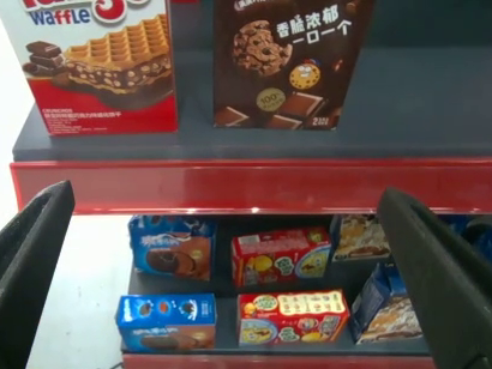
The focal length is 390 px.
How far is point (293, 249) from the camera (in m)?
0.621
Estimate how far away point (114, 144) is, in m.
0.297
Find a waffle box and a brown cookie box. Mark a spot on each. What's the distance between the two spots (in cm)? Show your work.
Waffle box: pixel (91, 43), depth ≈ 24.7 cm
Brown cookie box: pixel (257, 54), depth ≈ 24.9 cm
Difference in the image plane ≈ 10.6 cm
Depth difference = 24.9 - 24.7 = 0.2 cm
Distance = √(difference in the image plane² + depth difference²) = √(10.6² + 0.2²) = 10.6 cm
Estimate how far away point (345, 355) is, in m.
0.589
